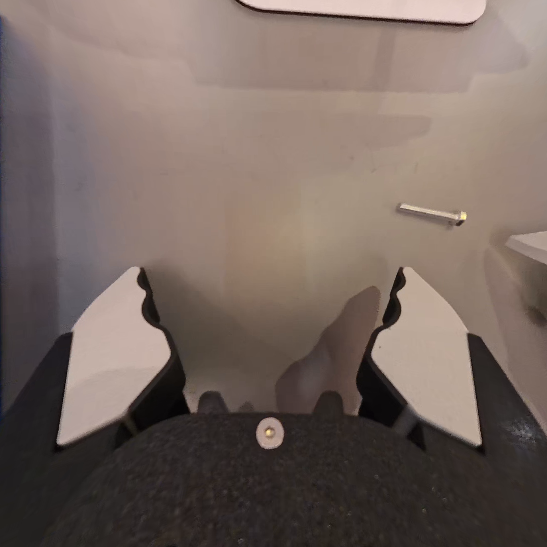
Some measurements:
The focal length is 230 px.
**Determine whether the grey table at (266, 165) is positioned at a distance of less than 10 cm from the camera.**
Nope.

